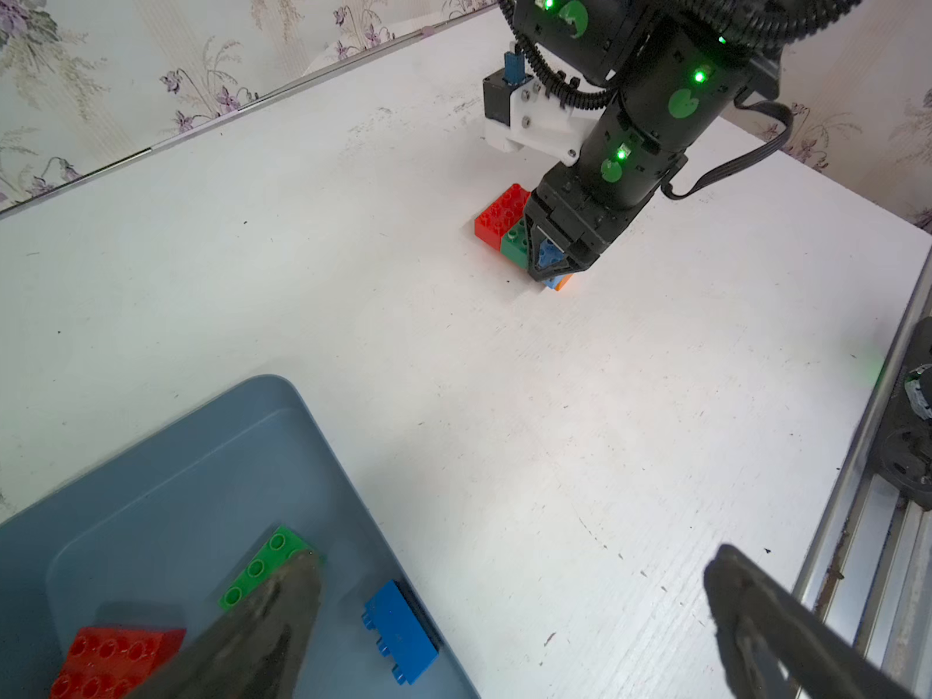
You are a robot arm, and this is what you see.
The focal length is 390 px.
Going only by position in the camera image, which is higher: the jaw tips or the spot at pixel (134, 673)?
the jaw tips
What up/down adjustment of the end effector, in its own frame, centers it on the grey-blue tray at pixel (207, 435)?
down by 9.5 centimetres
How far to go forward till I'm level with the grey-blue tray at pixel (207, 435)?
16.2 centimetres
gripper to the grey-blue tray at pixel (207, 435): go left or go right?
left
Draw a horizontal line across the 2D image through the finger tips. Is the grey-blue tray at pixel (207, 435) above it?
yes
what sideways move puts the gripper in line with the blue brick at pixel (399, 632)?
left by 6.7 centimetres
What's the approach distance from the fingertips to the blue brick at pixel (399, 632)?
6.7 centimetres
